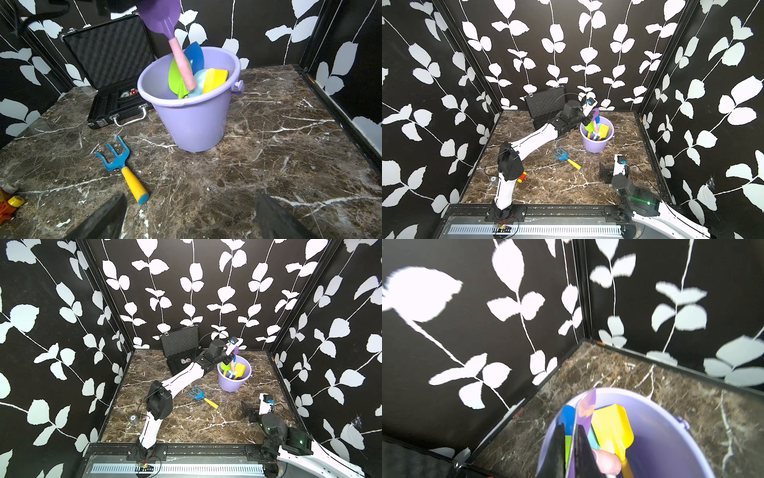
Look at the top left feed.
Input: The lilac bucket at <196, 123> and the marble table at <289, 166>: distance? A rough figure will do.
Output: Around 9 inches
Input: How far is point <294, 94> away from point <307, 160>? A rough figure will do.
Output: Around 9 inches
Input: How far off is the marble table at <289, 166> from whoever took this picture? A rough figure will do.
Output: Around 11 inches
